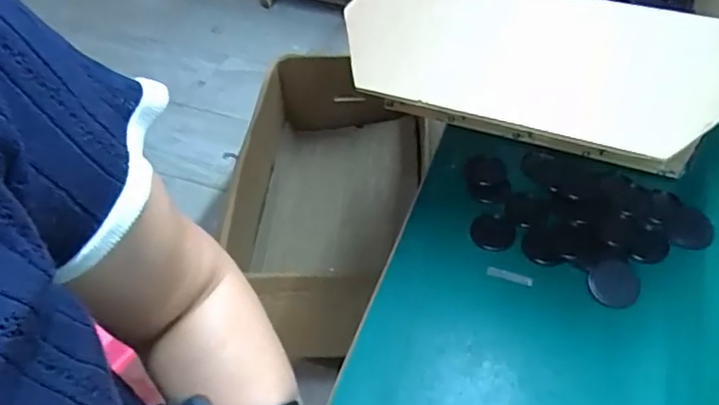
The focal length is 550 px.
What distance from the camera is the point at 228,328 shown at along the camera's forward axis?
32.2cm

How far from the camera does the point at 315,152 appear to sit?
1535mm

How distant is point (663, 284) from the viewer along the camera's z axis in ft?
1.91

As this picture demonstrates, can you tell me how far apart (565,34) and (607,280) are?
0.27m

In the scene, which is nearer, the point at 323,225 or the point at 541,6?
the point at 541,6

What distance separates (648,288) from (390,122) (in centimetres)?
96.2

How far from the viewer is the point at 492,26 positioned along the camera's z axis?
63.2cm

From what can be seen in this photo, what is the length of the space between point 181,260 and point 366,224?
1078 mm

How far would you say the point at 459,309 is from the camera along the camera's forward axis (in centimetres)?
58.9

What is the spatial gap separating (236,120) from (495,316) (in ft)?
4.76

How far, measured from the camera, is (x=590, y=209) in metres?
0.64

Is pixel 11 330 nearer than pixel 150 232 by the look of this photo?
Yes

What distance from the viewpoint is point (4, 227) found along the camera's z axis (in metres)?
0.17

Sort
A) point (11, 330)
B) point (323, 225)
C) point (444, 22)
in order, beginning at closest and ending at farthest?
point (11, 330) < point (444, 22) < point (323, 225)

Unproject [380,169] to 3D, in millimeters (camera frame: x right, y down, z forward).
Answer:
(53, -84, 1418)

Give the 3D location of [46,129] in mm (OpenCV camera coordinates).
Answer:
(-115, -27, 202)

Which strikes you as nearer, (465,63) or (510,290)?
(510,290)

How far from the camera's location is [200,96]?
6.611 feet

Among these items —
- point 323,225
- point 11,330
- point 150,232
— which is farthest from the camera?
point 323,225

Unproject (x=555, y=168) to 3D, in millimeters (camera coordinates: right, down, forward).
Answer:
(248, -44, 697)

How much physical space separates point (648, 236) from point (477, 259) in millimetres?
195

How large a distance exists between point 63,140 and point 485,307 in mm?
474

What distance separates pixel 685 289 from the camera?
1.890 ft
